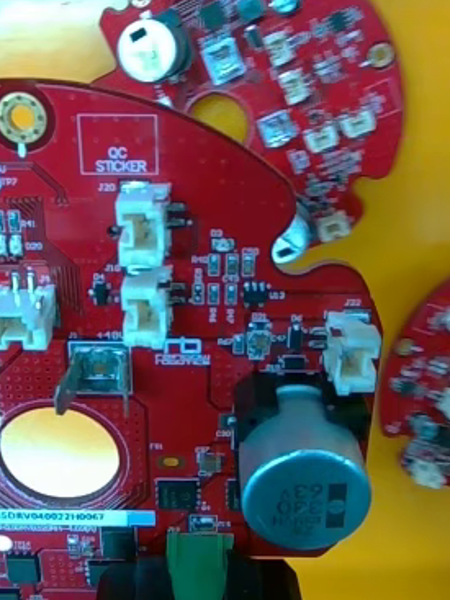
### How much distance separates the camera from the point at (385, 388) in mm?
213 mm

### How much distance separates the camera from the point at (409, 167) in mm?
201 mm

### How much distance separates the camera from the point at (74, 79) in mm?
191 mm

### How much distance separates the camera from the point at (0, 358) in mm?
92 mm

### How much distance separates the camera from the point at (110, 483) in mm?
101 mm

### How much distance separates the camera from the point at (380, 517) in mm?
249 mm

